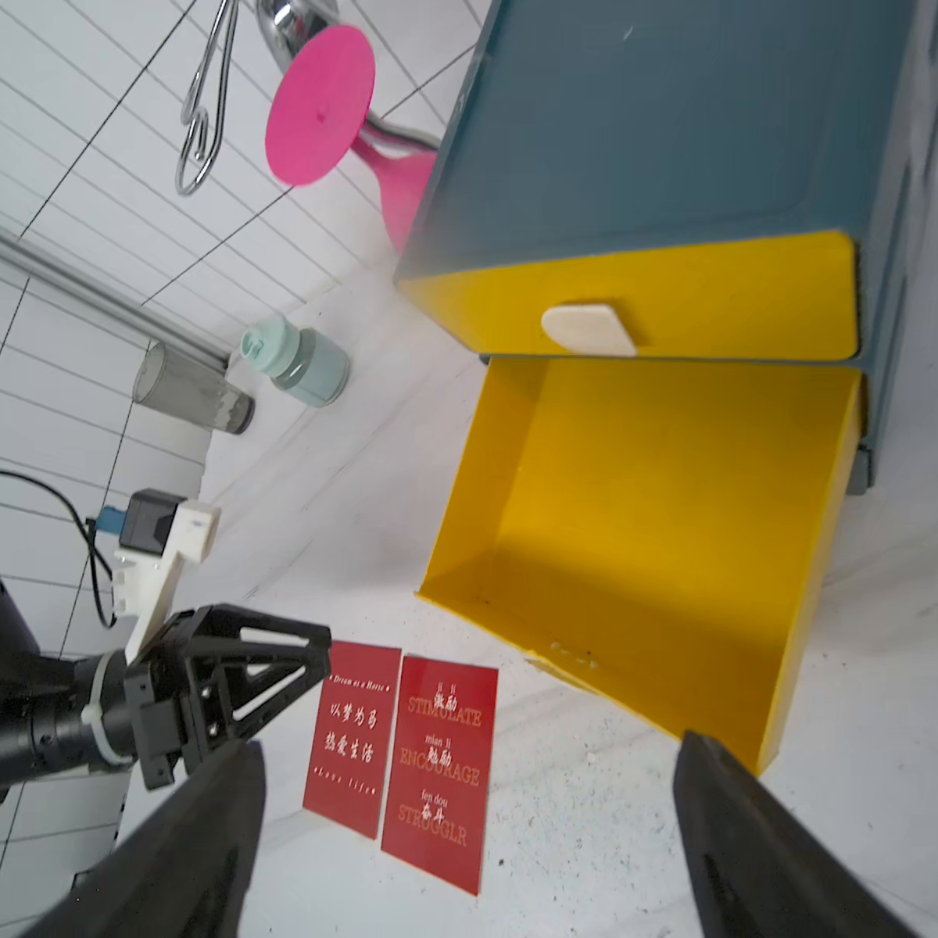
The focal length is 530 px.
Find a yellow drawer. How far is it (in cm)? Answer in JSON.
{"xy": [738, 298], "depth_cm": 18.0}
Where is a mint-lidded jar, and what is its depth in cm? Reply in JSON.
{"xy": [290, 353], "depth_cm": 60.0}
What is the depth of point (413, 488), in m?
0.531
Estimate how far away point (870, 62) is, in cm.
15.1
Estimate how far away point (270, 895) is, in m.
0.477
